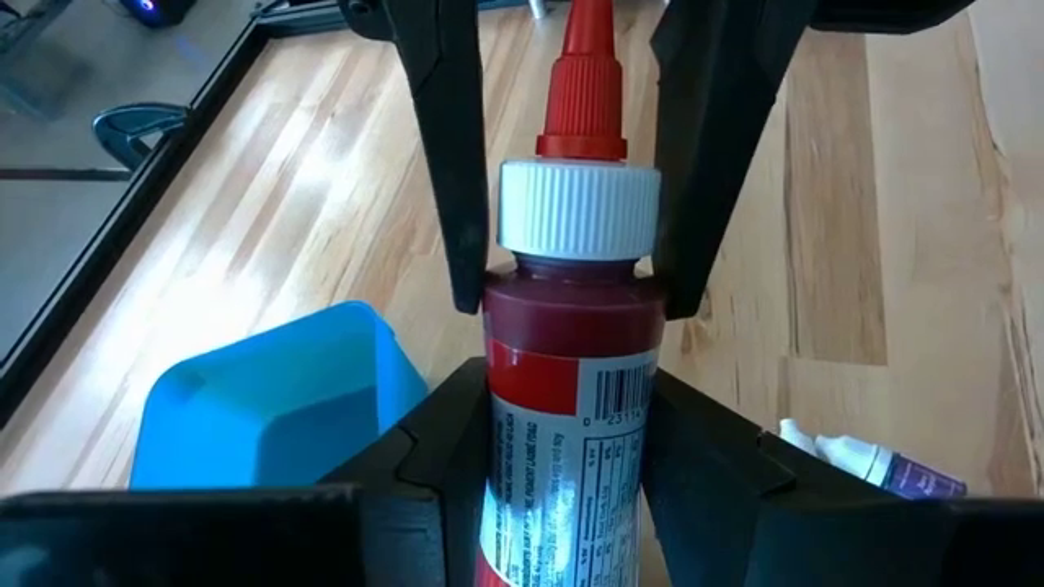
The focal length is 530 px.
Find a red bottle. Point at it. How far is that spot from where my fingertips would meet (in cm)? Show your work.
Where the fingertips would meet: at (574, 389), depth: about 11.0 cm
Red bottle: at (575, 310), depth: about 8.4 cm
Forward = object depth - fingertip depth = 8.4 - 11.0 = -2.6 cm
Right of the fingertips: about -0.2 cm
Down from the fingertips: about -1.7 cm
Distance = sqrt(forward^2 + right^2 + down^2) = sqrt((-2.6)^2 + (-0.2)^2 + (-1.7)^2) = 3.1 cm
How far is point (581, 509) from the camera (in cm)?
9.2
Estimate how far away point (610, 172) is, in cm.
8.1
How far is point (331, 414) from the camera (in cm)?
29.9
